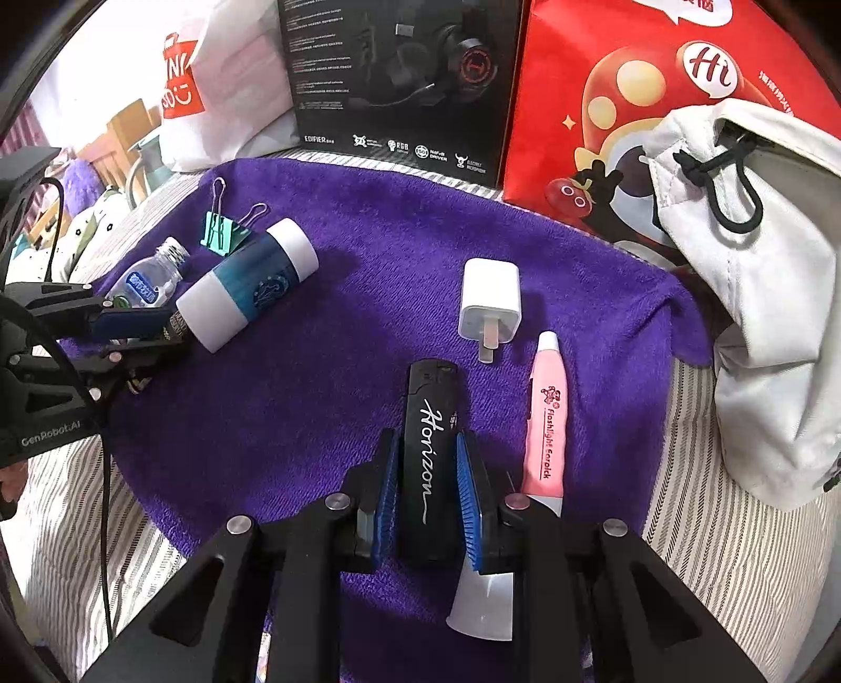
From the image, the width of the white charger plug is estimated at 0.026m.
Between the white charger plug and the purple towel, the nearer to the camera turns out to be the white charger plug.
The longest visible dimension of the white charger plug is 0.047m.
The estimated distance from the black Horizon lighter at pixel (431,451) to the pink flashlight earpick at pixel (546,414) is 0.048m.
